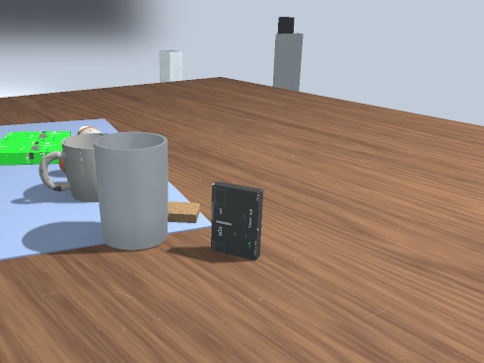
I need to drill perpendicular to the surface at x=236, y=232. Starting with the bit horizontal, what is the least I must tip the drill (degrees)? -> 0 deg.
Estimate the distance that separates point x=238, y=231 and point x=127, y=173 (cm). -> 12cm.
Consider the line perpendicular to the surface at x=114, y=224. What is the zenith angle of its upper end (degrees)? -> 88 deg.
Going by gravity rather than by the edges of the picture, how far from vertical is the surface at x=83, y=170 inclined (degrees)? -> 3 deg.
